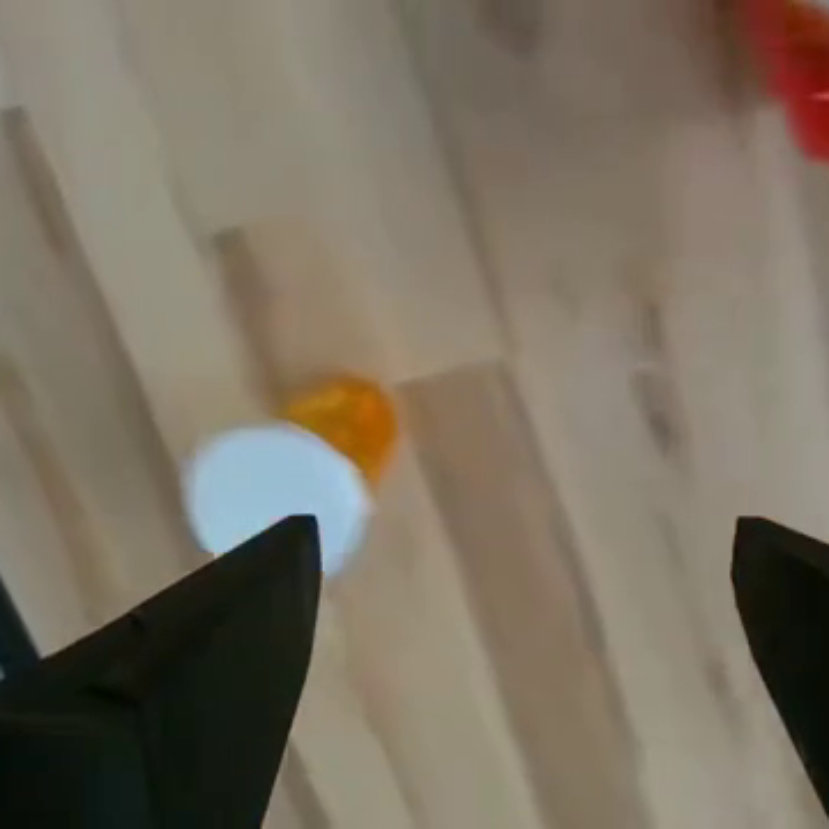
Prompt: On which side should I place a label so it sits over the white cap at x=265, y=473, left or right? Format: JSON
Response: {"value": "left"}

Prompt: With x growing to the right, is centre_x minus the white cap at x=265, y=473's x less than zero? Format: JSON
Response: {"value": "no"}

